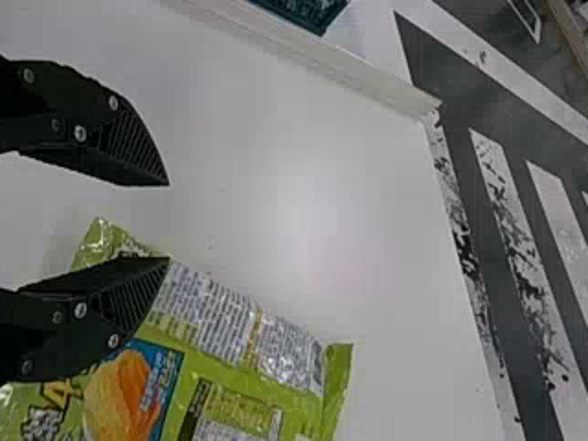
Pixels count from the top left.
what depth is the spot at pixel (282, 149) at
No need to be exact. Somewhere near 47 cm.
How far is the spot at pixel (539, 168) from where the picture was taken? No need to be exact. About 319 cm from the camera.
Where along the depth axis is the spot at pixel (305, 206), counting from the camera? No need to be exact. I'd estimate 45 cm.
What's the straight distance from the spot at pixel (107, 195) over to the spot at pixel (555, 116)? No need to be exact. The distance is about 483 cm.
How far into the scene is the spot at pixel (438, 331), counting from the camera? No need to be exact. The camera is 49 cm from the spot at pixel (438, 331).
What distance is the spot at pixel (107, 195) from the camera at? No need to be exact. Approximately 33 cm.
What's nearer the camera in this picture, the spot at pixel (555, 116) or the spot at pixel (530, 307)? The spot at pixel (530, 307) is nearer.
